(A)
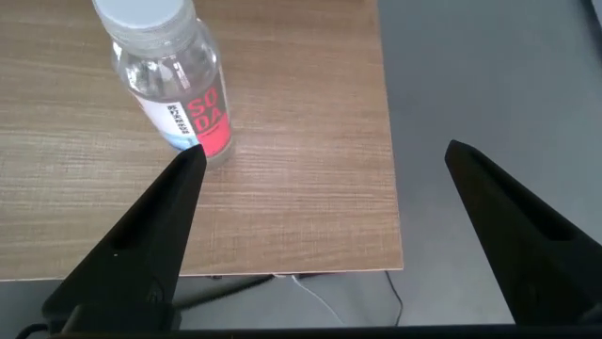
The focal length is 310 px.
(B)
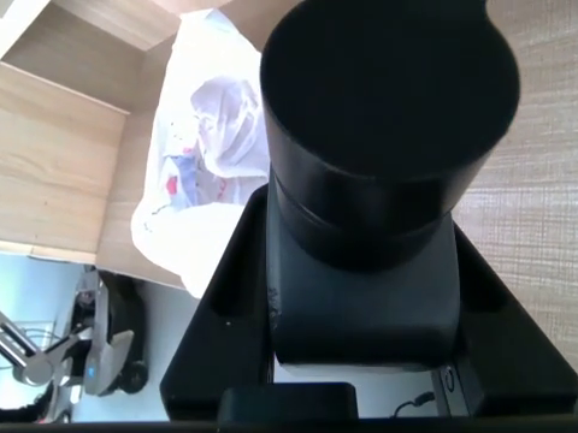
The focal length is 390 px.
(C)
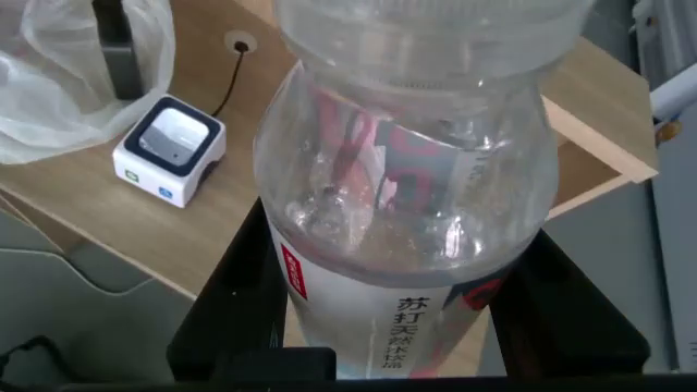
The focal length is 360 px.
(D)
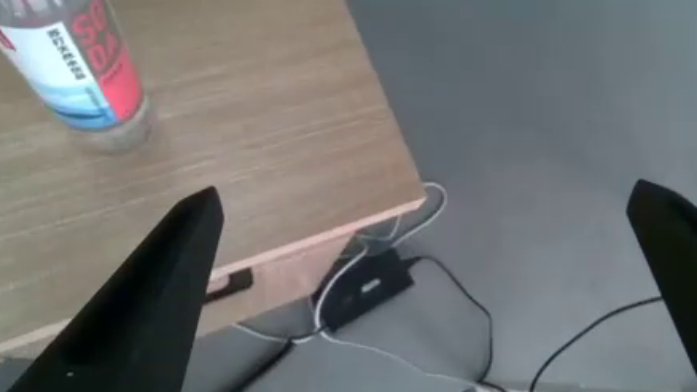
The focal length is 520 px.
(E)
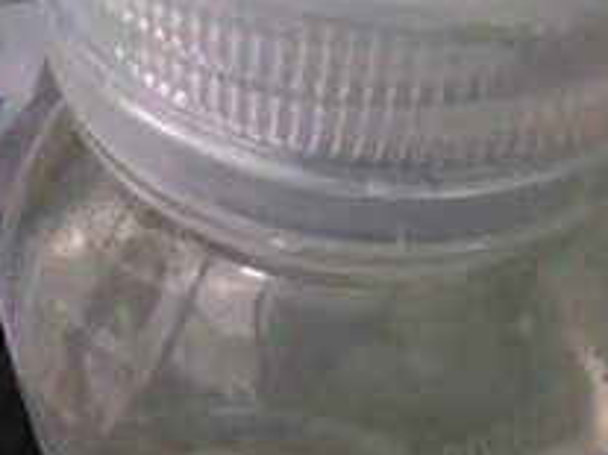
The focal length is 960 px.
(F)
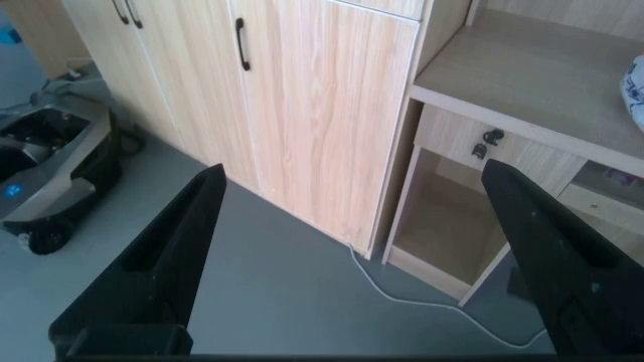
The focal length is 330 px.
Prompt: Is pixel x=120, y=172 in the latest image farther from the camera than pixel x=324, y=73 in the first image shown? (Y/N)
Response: Y

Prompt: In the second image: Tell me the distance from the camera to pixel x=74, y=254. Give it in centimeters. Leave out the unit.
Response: 80.4

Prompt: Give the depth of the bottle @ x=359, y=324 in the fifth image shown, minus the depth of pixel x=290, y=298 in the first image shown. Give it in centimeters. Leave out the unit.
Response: -93.7

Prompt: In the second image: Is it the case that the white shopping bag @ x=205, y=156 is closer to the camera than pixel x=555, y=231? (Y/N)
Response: N

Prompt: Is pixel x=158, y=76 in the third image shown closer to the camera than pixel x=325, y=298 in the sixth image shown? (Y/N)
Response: Y

